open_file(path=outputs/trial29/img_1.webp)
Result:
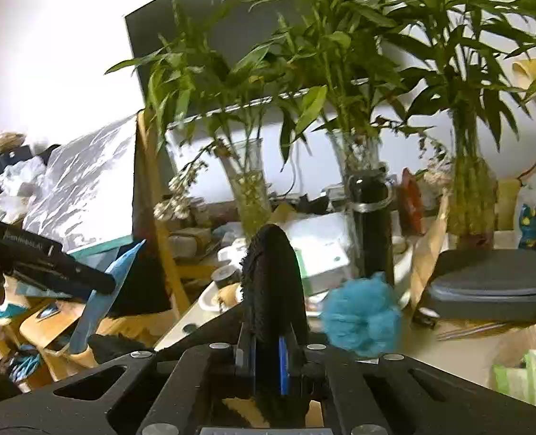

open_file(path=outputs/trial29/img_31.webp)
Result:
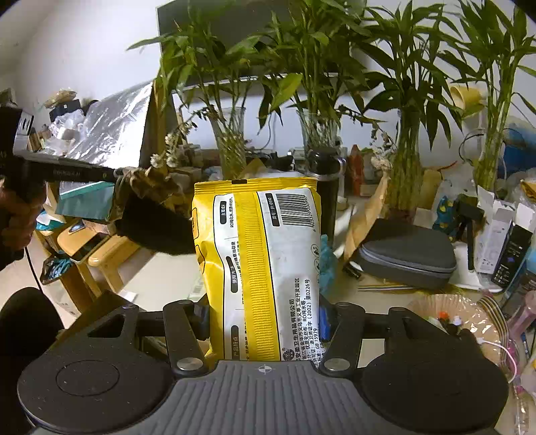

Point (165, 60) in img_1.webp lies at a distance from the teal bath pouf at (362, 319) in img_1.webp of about 604 millimetres.
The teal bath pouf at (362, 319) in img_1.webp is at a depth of 476 millimetres.
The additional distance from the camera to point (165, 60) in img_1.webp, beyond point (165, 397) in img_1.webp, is 592 millimetres.
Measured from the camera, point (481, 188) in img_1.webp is 609 millimetres away.
